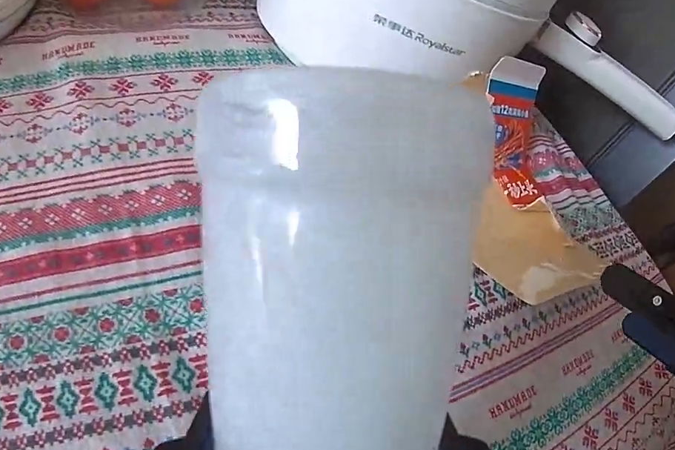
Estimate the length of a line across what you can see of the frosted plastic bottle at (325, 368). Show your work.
Physical size ≈ 5.0 cm
Opposite edges: (208, 364), (455, 374)
Size in the image = √((455 - 208)² + (374 - 364)²) = 247 px
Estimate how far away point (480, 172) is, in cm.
7.0
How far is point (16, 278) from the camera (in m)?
0.180
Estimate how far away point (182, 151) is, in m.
0.243
